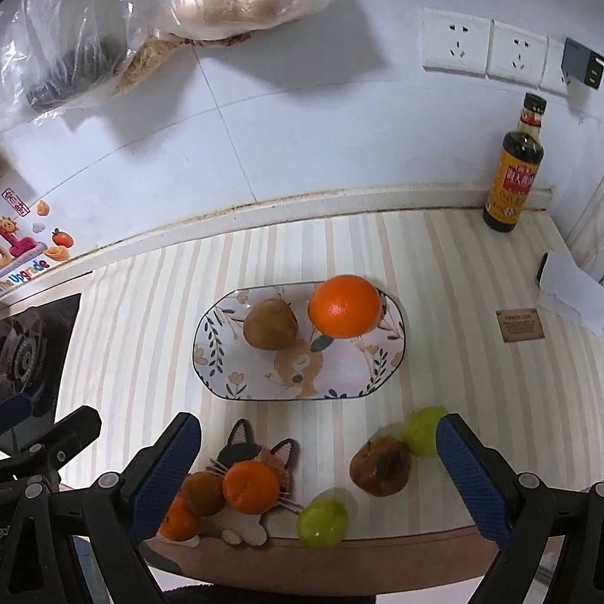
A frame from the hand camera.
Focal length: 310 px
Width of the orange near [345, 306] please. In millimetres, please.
83
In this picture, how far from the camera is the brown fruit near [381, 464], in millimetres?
270
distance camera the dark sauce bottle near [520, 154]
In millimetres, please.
292
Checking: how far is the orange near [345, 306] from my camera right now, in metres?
0.329
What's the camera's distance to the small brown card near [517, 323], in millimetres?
362
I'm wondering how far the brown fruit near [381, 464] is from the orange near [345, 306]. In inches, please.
6.7
